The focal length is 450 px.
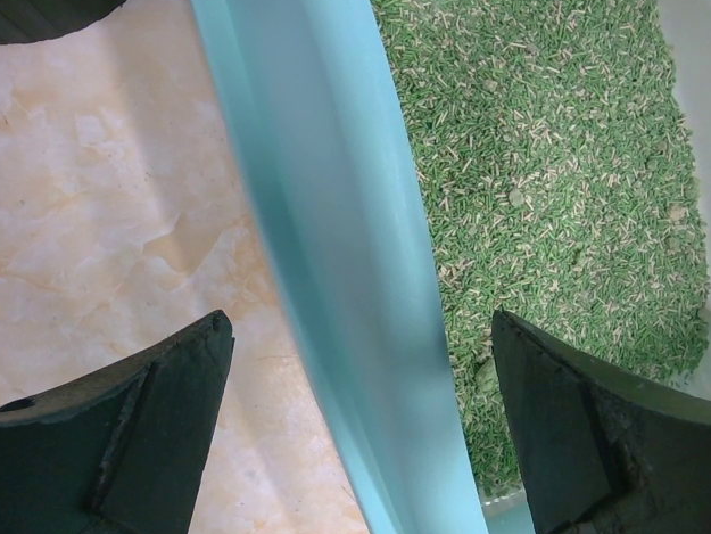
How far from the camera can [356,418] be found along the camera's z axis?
7.05 inches

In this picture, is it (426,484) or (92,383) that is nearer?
(92,383)

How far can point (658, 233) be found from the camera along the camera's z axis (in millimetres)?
309

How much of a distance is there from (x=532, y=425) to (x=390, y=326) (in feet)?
0.152

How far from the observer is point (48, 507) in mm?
66

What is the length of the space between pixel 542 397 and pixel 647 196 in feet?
0.874

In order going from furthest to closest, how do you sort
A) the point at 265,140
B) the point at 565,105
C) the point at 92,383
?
the point at 565,105 → the point at 265,140 → the point at 92,383

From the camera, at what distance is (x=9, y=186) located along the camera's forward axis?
23.6 cm

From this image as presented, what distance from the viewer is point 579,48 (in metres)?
0.284

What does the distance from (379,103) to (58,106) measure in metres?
0.215

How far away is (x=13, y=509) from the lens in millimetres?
61

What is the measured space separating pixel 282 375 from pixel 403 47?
0.212 metres

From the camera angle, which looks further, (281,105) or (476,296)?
(476,296)

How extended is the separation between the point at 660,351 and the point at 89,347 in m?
0.379

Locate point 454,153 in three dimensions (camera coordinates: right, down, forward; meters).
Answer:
(0.060, -0.069, 0.267)

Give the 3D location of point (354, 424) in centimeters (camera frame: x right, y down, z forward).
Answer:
(0.0, 6.4, 18.0)

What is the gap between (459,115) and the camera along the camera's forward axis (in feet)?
0.872

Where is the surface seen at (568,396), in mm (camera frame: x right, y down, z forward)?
(45, 27, 93)

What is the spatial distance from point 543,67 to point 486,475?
0.266m

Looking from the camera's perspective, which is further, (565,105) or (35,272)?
(565,105)

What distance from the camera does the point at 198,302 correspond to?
0.259 metres

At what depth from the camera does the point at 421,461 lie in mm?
146

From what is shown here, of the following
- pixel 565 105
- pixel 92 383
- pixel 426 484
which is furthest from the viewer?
pixel 565 105
